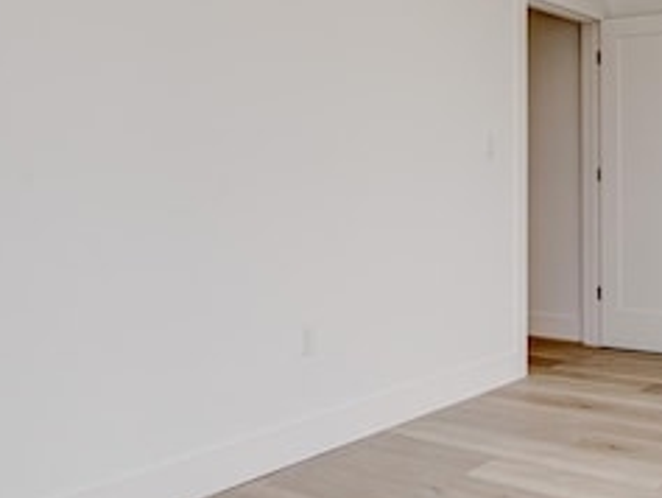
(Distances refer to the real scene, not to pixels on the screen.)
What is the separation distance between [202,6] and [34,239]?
3.12ft

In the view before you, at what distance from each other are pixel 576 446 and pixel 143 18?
229cm

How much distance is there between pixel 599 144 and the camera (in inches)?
211

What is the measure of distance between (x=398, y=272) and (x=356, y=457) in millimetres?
829

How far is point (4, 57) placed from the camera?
2564mm

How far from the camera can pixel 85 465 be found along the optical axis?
9.38 feet

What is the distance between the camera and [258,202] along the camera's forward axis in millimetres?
3273

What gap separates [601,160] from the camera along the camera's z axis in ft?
17.6

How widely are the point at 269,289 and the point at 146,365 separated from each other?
554 mm

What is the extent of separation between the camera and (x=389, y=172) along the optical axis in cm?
383

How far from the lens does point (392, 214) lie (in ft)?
12.7

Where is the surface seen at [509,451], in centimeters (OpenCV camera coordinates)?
(72, 79, 346)

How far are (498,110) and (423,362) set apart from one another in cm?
139

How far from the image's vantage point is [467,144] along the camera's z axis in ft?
14.1

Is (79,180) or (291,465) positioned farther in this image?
(291,465)

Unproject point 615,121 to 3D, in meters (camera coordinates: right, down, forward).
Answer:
(1.82, -0.81, 5.25)

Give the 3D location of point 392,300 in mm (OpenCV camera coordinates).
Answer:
(290, 218, 3900)

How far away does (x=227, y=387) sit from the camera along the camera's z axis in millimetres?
3231

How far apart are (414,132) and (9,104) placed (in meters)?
1.87
